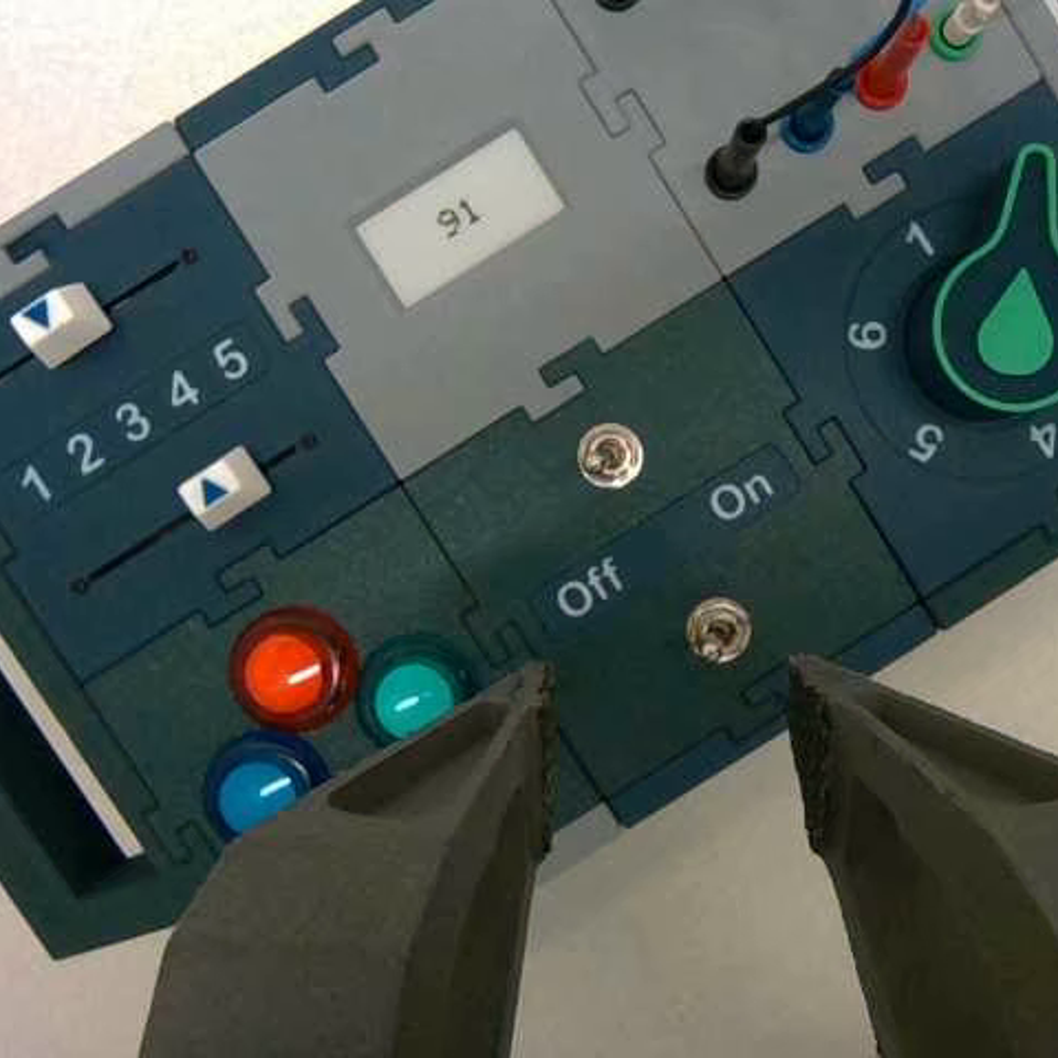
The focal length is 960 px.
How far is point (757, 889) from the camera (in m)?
0.345
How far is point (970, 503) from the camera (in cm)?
25.5
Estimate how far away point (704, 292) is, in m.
0.251
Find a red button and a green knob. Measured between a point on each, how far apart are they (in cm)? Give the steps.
Red button: at (289, 666), depth ≈ 24.4 cm
Green knob: at (1012, 307), depth ≈ 23.2 cm
Difference in the image plane ≈ 20.1 cm
Depth difference = 24.4 - 23.2 = 1.2 cm
Straight-line distance = √(difference in the image plane² + depth difference²) = √(20.1² + 1.2²) = 20.1 cm
